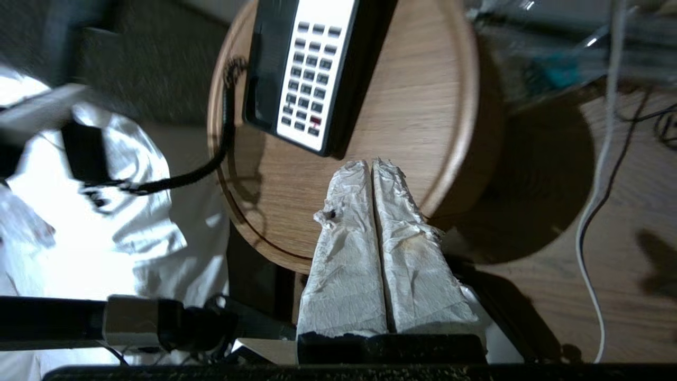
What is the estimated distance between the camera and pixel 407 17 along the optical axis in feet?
1.064

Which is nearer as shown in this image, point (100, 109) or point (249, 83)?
point (249, 83)

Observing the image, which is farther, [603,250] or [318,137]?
[603,250]

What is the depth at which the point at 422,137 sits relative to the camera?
32.2 centimetres

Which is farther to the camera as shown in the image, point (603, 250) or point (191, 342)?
point (603, 250)

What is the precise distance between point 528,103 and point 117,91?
81.9cm

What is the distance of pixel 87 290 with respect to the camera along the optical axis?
0.738 metres

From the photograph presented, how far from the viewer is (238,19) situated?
0.478m

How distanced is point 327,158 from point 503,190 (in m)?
0.619

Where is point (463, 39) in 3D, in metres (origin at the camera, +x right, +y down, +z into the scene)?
(0.104, -0.130, 0.295)

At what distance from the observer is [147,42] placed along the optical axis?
0.685 m

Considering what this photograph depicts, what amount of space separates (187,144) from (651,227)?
1021mm

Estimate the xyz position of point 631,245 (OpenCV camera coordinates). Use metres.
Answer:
(0.605, 0.118, 0.704)

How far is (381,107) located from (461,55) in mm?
89

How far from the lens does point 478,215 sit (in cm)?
88.3

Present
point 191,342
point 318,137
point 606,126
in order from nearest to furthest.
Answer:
1. point 318,137
2. point 191,342
3. point 606,126

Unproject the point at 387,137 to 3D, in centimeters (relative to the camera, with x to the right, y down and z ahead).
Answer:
(4.5, -5.3, 34.4)

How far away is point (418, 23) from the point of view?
31.8cm

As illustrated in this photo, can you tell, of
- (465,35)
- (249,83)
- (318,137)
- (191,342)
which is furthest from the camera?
(191,342)

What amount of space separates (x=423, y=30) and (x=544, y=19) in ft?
1.564

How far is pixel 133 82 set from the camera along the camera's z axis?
67.0cm

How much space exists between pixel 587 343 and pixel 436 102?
2.532 feet

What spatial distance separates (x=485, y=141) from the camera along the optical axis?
0.343 meters
